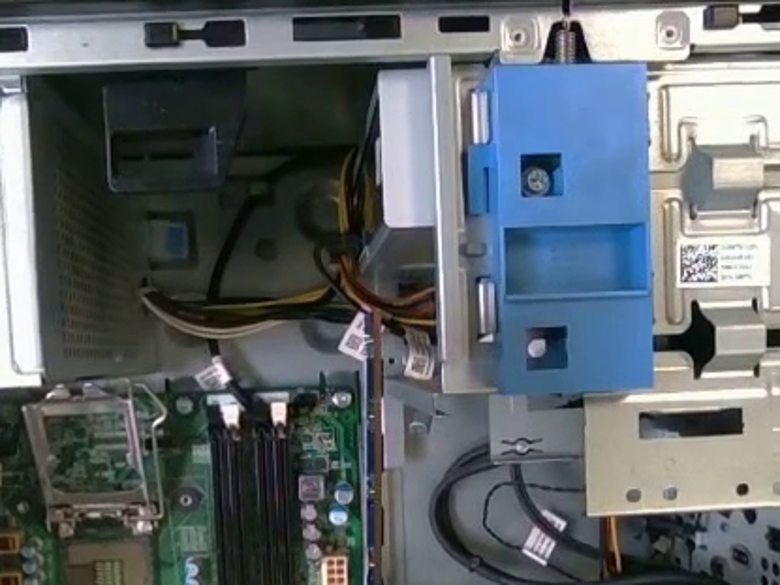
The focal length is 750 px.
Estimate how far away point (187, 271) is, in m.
0.343
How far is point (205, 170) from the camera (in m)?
0.196
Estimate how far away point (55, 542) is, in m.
0.340
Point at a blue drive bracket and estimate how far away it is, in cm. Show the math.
Location: (561, 175)
Edge pixels: (555, 65), (562, 394)
Size in pixels = sqrt((562 - 555)^2 + (394 - 65)^2) = 329 px
Actual size ≈ 8.1 cm
Depth = focal length * actual size / size in pixels = 750 * 8.1 / 329 = 18.5 cm
